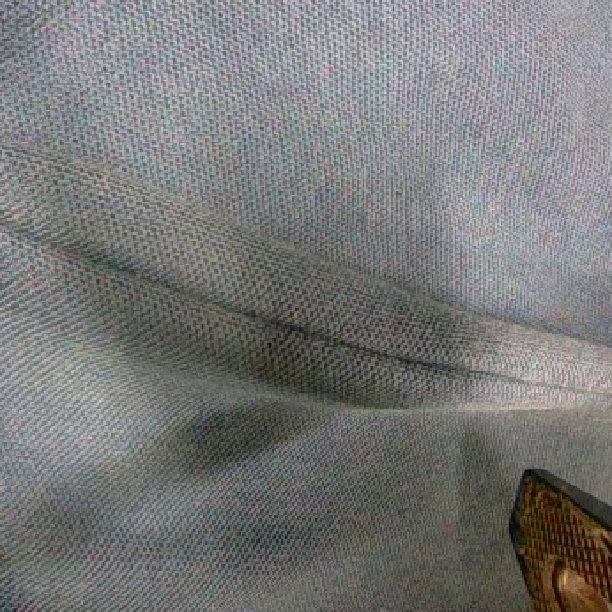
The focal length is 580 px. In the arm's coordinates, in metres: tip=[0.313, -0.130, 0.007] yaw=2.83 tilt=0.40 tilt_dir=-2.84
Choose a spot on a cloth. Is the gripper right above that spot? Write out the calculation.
Cloth: pixel (241, 257)
Going straight down, the gripper lands at: (203, 446)
Gap right in the image ~ 0.007 m
Gap up in the image ~ 0.038 m
Image right, in the arm's axes = (cos(yaw), sin(yaw)) = (cos(2.83), sin(2.83)) = (-0.952, 0.307)
Image up, in the arm's axes = (-sin(yaw), cos(yaw)) = (-0.307, -0.952)
Move = gap right * image right + gap up * image up = 0.007 * (-0.952, 0.307) + 0.038 * (-0.307, -0.952) = (-0.018, -0.034) m
Goal = tip + move = (0.313, -0.130) + (-0.018, -0.034) = (0.295, -0.164) m
Length of the move = sqrt((-0.018)**2 + (-0.034)**2) = 0.038 m
Lined up (within 0.02 m)? 0.038 >= 0.02, so no
